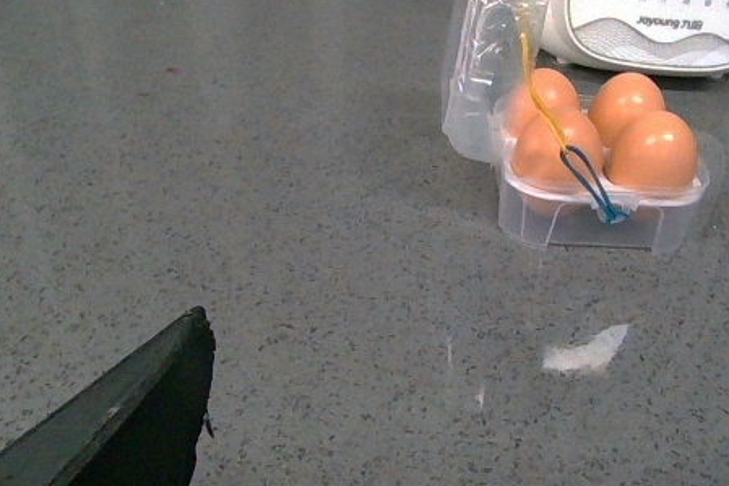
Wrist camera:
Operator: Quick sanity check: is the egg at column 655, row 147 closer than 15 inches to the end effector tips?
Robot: yes
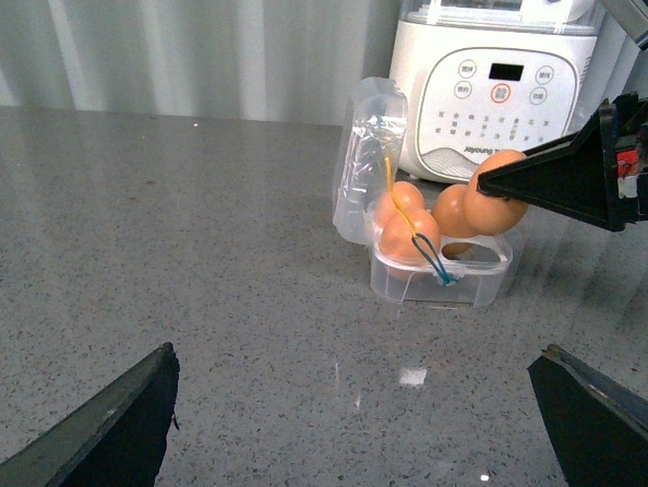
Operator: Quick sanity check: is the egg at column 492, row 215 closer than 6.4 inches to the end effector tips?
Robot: no
